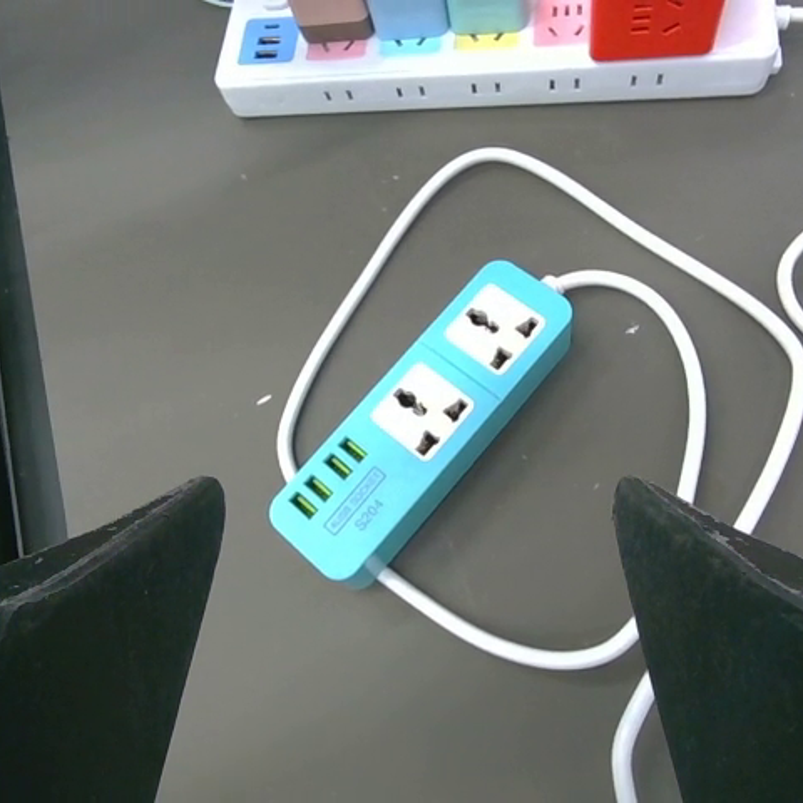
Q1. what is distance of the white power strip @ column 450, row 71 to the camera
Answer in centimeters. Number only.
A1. 34.8

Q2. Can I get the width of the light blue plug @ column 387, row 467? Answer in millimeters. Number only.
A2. 54

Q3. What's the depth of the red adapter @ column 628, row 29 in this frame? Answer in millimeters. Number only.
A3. 311

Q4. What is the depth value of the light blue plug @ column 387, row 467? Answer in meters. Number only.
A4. 0.278

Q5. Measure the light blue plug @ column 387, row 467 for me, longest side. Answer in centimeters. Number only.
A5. 15.7

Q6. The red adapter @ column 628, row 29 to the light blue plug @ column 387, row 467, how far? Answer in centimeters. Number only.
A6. 23.8

